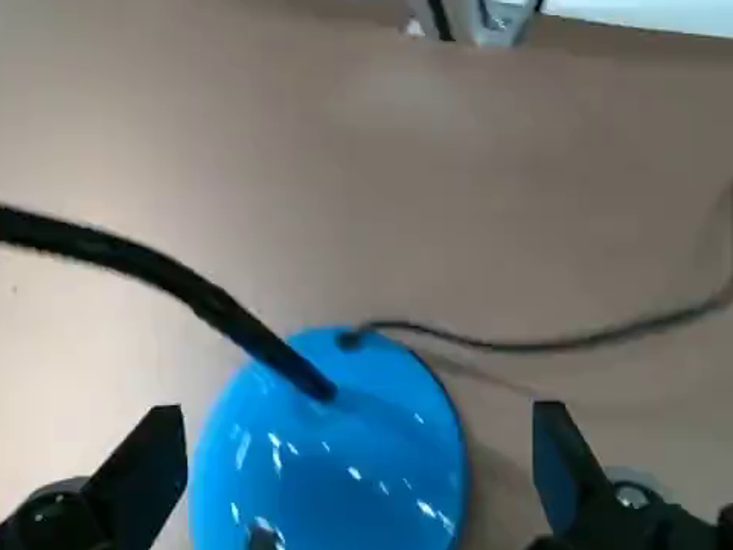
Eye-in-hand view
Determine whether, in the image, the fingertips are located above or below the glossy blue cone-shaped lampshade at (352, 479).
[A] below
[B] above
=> B
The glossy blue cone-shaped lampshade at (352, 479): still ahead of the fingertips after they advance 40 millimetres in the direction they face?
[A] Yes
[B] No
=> A
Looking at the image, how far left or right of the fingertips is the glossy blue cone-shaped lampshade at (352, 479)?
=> 0.4 inches left
